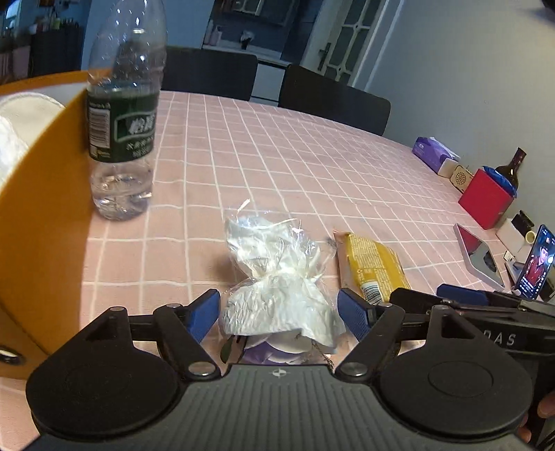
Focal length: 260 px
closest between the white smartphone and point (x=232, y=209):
No white smartphone in view.
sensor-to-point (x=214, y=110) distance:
496 millimetres.
